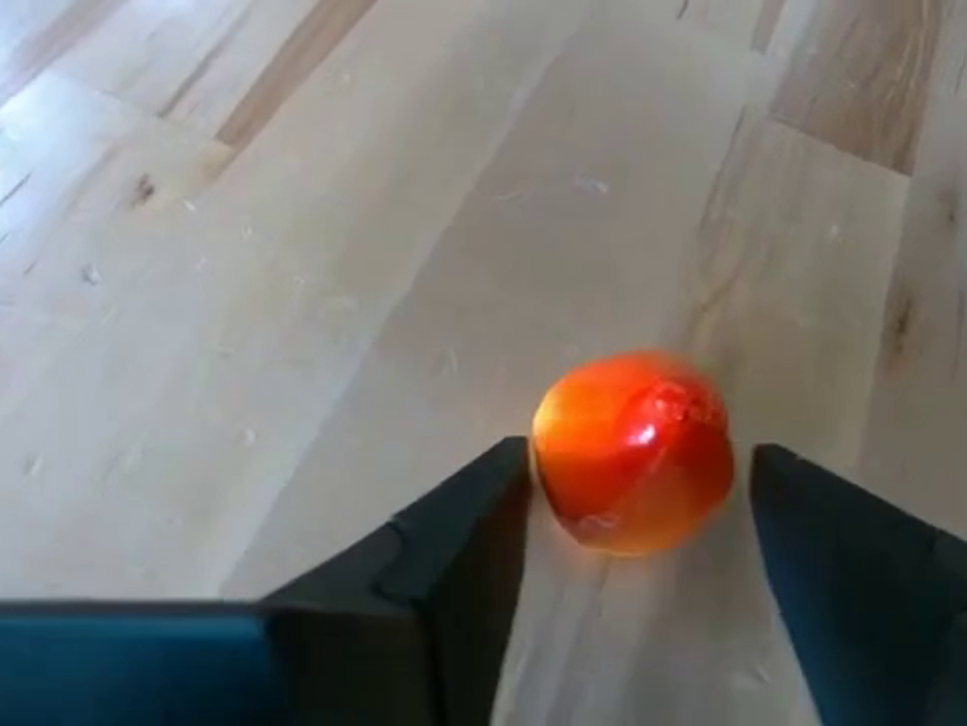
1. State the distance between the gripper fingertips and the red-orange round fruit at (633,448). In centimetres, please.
1.7 cm
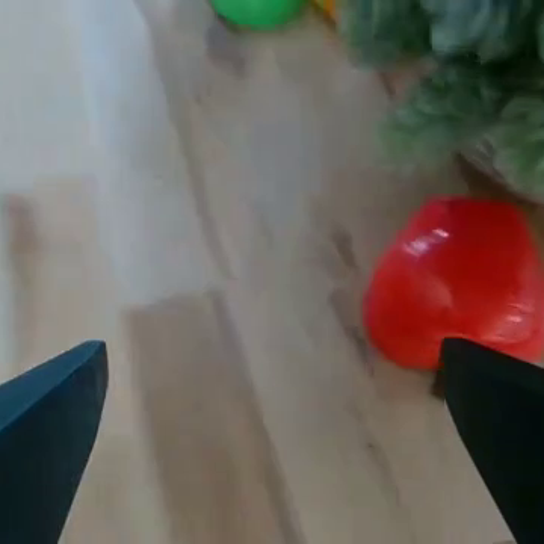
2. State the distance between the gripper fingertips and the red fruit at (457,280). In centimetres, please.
6.5 cm
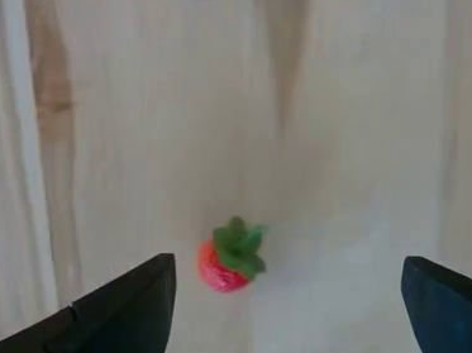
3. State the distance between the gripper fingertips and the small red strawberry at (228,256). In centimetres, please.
6.2 cm
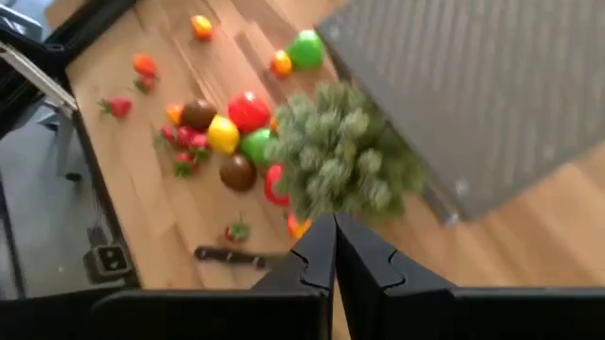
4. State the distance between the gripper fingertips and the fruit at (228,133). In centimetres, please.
33.9 cm
